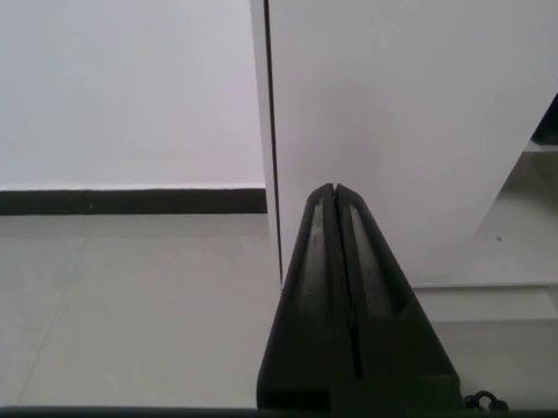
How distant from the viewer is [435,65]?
0.242 meters

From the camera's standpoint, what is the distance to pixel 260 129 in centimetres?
27.8

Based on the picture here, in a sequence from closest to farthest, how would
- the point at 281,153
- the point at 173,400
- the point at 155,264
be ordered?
1. the point at 281,153
2. the point at 173,400
3. the point at 155,264

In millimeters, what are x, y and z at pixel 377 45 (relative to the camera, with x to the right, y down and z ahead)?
(61, -102, 233)

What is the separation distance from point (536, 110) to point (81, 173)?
1.954 feet

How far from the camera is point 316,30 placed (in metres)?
0.226

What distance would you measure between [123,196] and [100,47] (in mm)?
236

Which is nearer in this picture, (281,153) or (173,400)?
(281,153)

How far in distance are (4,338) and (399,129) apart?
0.605 metres

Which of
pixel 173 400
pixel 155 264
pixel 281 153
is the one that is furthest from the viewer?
pixel 155 264

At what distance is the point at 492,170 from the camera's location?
311mm

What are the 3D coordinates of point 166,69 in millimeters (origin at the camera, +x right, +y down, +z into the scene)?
(-139, -174, 481)

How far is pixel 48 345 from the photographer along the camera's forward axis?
1.796 feet

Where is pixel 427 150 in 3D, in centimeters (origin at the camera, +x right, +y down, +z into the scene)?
(11.7, -4.7, 29.5)

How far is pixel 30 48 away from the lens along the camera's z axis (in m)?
0.470

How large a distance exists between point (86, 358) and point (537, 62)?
0.606 m

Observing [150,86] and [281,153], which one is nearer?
[281,153]

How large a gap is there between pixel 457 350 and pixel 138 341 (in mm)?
458

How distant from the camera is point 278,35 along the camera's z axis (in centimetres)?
22.8

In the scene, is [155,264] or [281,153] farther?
[155,264]

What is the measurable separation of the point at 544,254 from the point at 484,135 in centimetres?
30.9

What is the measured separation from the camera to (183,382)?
0.510 m

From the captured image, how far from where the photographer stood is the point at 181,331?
1.805 feet
